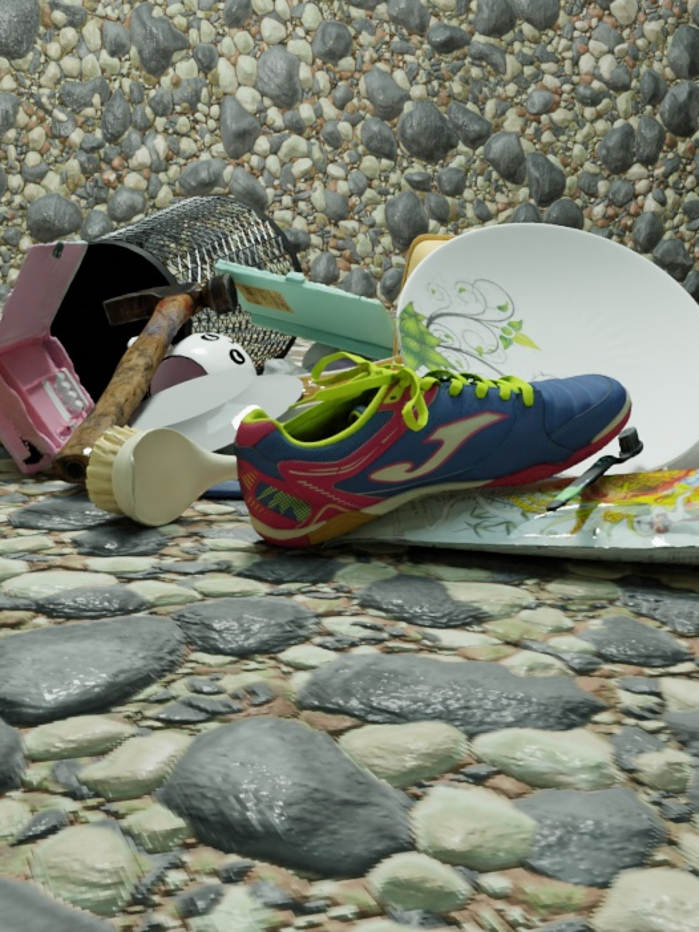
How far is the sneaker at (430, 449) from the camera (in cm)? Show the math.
Edge pixels: (242, 492), (623, 384)
True size parallel to the image plane ≈ 22.8 cm
Size in the image = √((623 - 242)² + (492 - 384)²) = 396 px
Focal length ≈ 1220 px
Depth = focal length × true size / size in the image = 1220 × 22.8 / 396 = 70.2 cm
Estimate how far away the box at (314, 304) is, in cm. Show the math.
Edge pixels: (214, 270), (393, 322)
True size parallel to the image plane ≈ 16.5 cm
Size in the image = √((393 - 214)² + (322 - 270)²) = 186 px
Depth = focal length × true size / size in the image = 1220 × 16.5 / 186 = 108.2 cm
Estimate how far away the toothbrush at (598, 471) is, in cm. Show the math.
Edge pixels: (548, 511), (634, 428)
True size parallel to the image plane ≈ 7.0 cm
Size in the image = √((634 - 548)² + (511 - 428)²) = 120 px
Depth = focal length × true size / size in the image = 1220 × 7.0 / 120 = 71.2 cm
